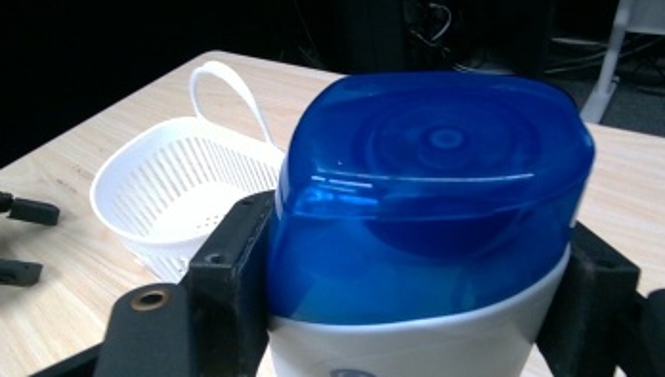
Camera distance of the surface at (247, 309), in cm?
Roughly 7.3 centimetres.
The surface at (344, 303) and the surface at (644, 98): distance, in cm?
Roughly 169.7 centimetres.
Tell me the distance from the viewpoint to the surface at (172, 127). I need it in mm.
Roughly 361 millimetres.
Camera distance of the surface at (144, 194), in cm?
Roughly 36.4 centimetres.
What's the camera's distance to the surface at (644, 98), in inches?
Roughly 53.3 inches.
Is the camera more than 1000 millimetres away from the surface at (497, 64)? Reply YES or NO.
YES.
